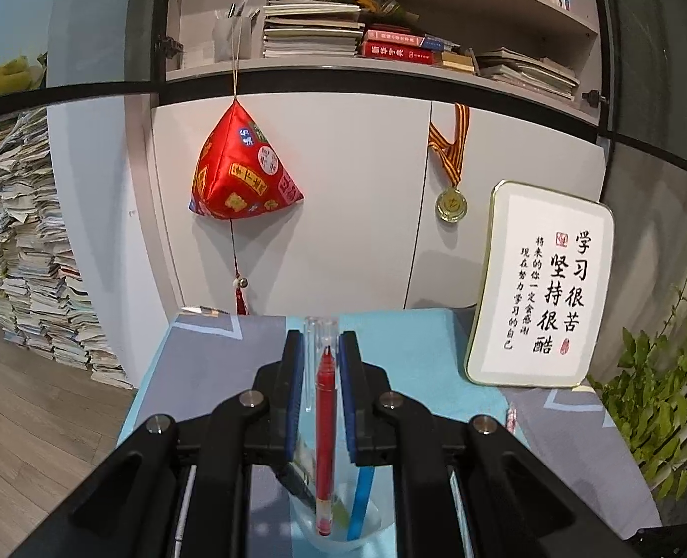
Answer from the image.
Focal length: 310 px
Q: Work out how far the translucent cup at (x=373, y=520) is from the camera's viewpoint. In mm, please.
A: I'd say 199 mm.
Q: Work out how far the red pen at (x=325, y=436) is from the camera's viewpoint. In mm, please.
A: I'd say 117 mm.
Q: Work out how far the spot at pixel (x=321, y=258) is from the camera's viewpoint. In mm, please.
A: I'd say 617 mm.
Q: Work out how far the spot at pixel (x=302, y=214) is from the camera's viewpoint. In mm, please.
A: I'd say 564 mm.
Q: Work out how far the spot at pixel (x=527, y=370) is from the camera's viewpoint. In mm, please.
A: I'd say 318 mm.
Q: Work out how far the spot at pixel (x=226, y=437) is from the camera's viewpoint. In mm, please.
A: I'd say 62 mm.
